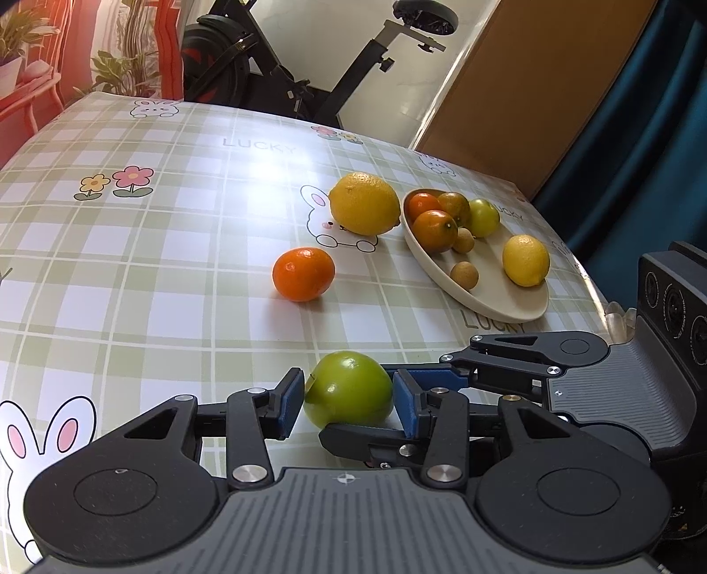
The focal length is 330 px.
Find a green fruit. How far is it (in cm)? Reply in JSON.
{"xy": [349, 389], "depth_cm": 13.5}
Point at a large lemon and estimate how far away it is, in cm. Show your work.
Position in the image: (365, 203)
Edge pixels: (328, 196), (400, 212)
Span in the image = sqrt((400 - 328)^2 + (212 - 196)^2) = 74 px
Actual span: about 6.3 cm
Depth = focal length * actual span / span in the image = 330 * 6.3 / 74 = 28.1 cm
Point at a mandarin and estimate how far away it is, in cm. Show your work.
Position in the image: (304, 274)
Edge pixels: (271, 274), (335, 274)
Span in the image = 335 - 271 = 64 px
Actual span: about 4.1 cm
Depth = focal length * actual span / span in the image = 330 * 4.1 / 64 = 21.1 cm
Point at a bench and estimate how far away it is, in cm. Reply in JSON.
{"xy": [177, 265], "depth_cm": 20.0}
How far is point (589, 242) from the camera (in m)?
0.579
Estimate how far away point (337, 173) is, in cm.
35.9
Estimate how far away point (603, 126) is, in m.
0.487
